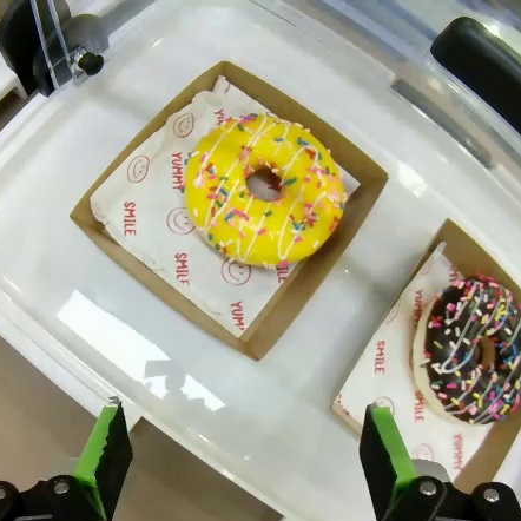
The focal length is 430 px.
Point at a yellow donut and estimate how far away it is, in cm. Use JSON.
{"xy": [256, 230], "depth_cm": 22.5}
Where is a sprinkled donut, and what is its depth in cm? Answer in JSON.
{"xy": [473, 353], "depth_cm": 22.2}
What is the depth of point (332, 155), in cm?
25.7
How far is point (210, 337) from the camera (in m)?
0.25
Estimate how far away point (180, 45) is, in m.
0.28
